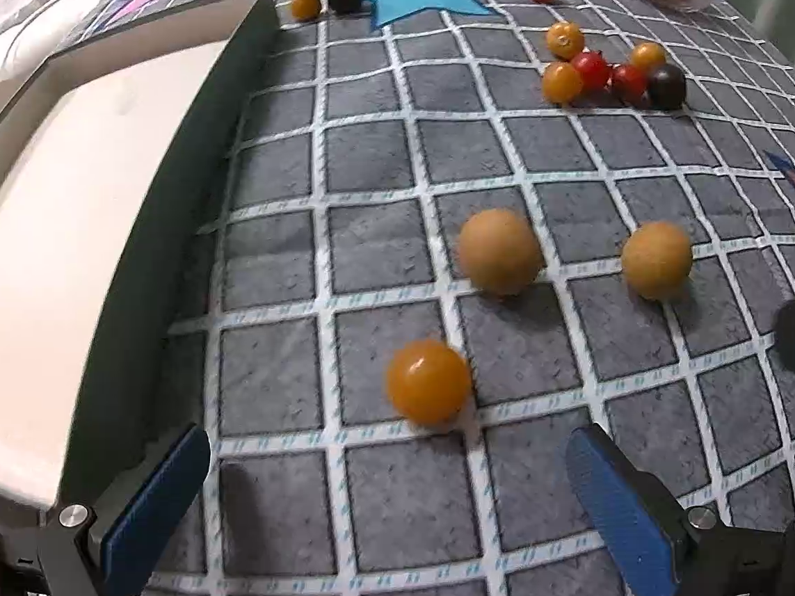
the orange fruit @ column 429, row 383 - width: 0.02 metres
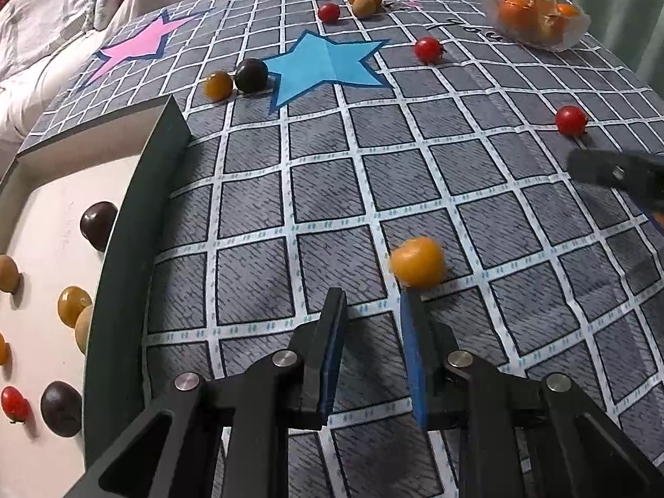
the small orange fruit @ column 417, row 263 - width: 0.02 metres
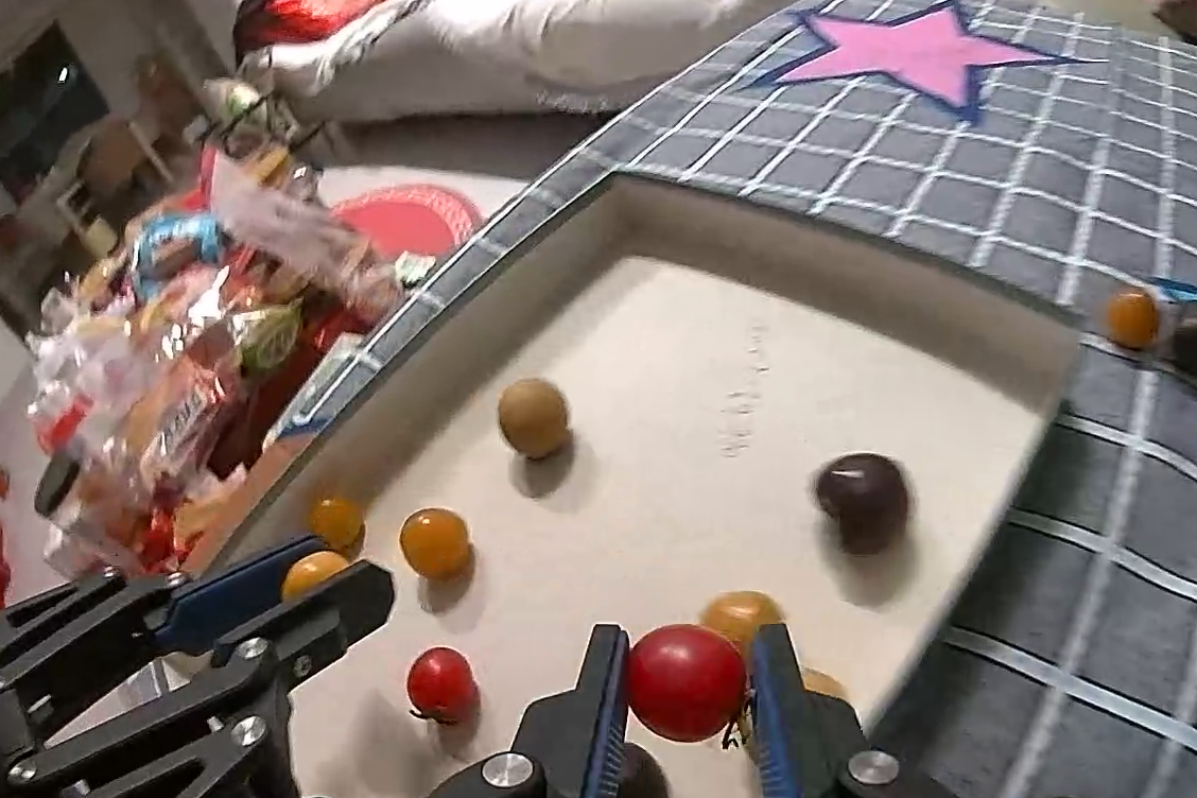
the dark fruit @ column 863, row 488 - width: 0.02 metres
